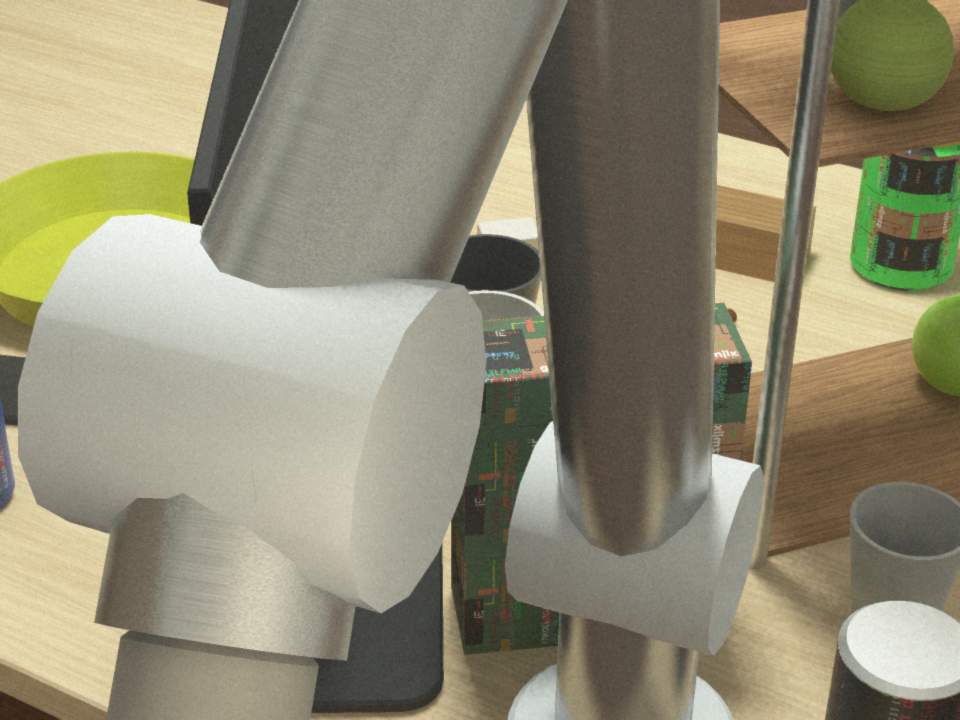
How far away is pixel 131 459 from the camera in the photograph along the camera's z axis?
0.504 metres

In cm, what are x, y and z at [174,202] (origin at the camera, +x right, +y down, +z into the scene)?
(-25.7, -13.3, 151.9)

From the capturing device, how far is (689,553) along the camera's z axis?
0.863 meters

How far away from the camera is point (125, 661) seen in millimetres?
513

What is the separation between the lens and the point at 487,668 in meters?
1.085

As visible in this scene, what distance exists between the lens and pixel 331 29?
0.517 metres

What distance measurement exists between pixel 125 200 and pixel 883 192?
2.052 feet

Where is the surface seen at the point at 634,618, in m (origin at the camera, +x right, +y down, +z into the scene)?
(0.076, 0.127, 0.888)

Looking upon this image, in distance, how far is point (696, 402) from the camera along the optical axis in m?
0.807

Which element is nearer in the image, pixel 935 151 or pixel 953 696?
pixel 953 696

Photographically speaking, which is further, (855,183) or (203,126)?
(855,183)

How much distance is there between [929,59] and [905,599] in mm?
315

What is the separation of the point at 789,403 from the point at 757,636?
0.242m

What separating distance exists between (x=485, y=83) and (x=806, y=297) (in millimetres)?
942

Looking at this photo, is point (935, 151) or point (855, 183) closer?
point (935, 151)

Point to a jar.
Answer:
(908, 218)

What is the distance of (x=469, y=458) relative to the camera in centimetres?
56.8

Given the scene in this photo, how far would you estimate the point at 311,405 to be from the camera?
0.484 meters
